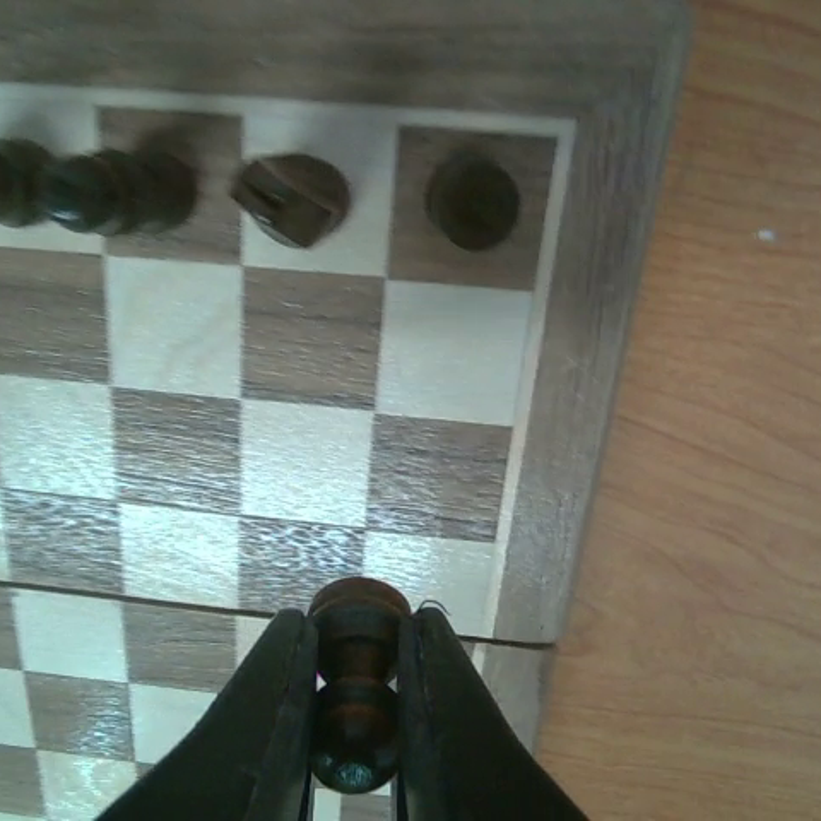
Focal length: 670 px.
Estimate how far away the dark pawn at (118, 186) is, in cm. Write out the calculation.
Actual size ≈ 1.4 cm
Endpoints: (118, 151), (118, 233)
Size in the image = 233 - 151 = 82 px
Depth = focal length · actual size / size in the image = 670 · 1.4 / 82 = 11.4 cm
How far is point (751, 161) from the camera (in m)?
0.149
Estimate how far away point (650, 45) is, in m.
0.121
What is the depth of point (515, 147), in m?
0.129
